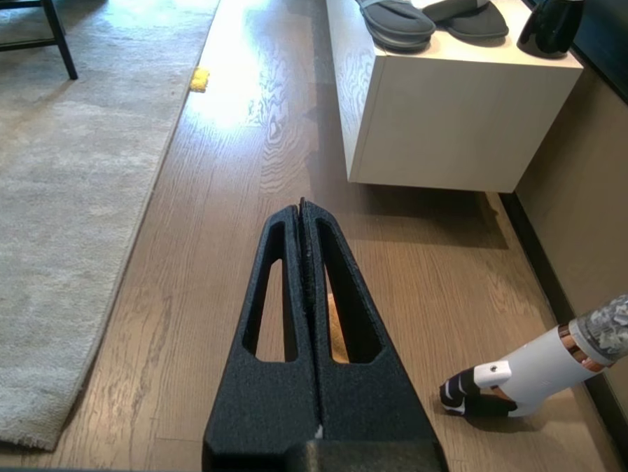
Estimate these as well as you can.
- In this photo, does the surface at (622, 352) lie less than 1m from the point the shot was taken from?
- Yes.
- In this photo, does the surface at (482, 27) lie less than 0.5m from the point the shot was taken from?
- No.
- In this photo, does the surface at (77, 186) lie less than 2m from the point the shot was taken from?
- Yes.
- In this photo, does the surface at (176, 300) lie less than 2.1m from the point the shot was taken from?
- Yes.
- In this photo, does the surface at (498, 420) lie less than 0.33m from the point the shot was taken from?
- No.
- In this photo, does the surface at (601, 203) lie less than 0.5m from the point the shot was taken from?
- No.
